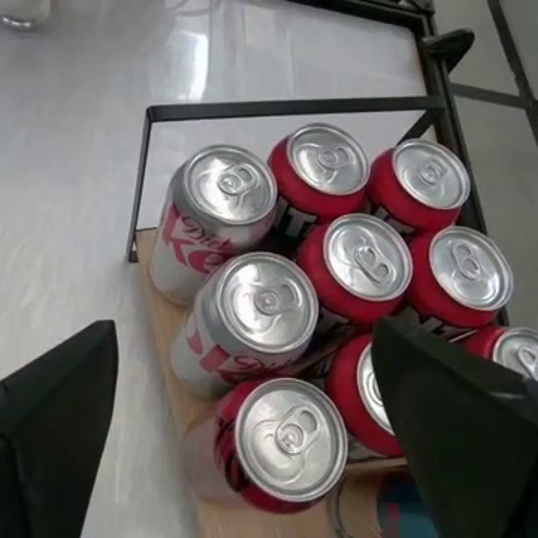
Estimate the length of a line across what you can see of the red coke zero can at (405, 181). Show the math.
Physical size ~ 6.0 cm
Edge pixels: (372, 165), (459, 208)
Size in the image = sqrt((459 - 372)**2 + (208 - 165)**2) = 97 px
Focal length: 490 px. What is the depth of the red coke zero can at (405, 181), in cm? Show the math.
Distance = focal length * physical size / size in the image = 490 * 6.0 / 97 = 30.3 cm
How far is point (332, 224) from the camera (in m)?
0.278
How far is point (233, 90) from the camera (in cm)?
55.1
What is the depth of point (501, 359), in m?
0.263
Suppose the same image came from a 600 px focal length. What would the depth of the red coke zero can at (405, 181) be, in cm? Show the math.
Distance = focal length * physical size / size in the image = 600 * 6.0 / 97 = 37.1 cm
